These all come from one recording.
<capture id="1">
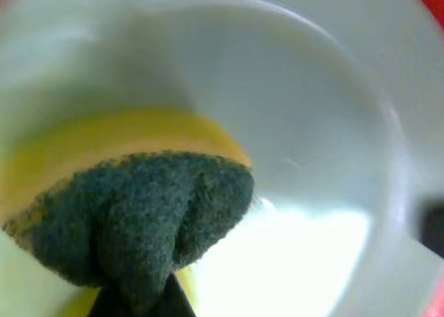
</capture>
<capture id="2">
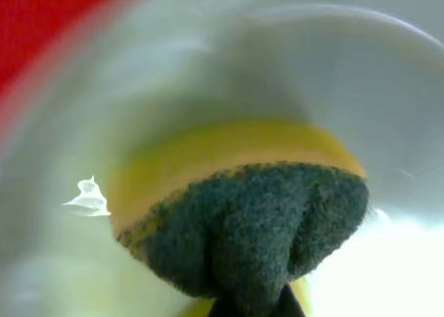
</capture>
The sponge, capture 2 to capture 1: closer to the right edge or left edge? Left edge
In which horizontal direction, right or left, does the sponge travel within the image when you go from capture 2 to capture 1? Left
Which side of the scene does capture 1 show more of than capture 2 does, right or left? Right
